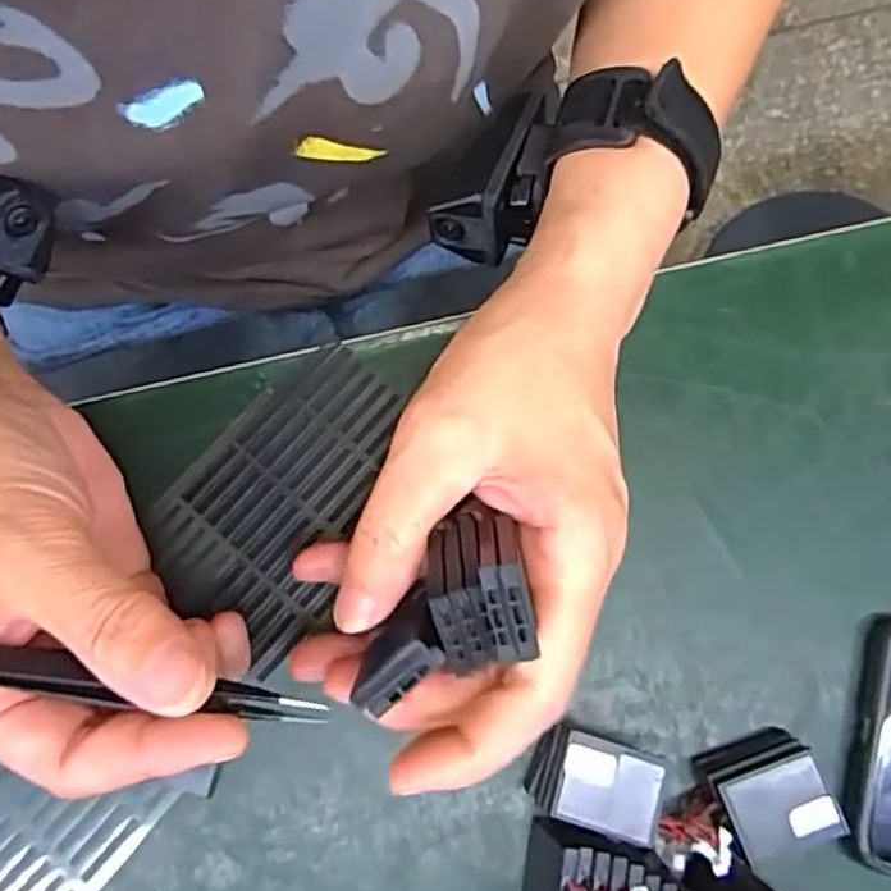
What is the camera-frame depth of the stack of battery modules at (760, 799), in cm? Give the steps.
Opposite edges: (739, 738), (798, 855)
Actual size across the line of sight ~ 4.0 cm
Size in the image = sqrt((798 - 739)**2 + (855 - 738)**2) = 131 px
Focal length ~ 830 px
Distance from the camera = focal length * actual size / size in the image = 830 * 4.0 / 131 = 25.3 cm
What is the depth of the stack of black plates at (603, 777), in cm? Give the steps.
Opposite edges: (530, 761), (660, 807)
Actual size across the line of sight ~ 4.2 cm
Size in the image = sqrt((660 - 530)**2 + (807 - 761)**2) = 138 px
Distance from the camera = focal length * actual size / size in the image = 830 * 4.2 / 138 = 25.3 cm
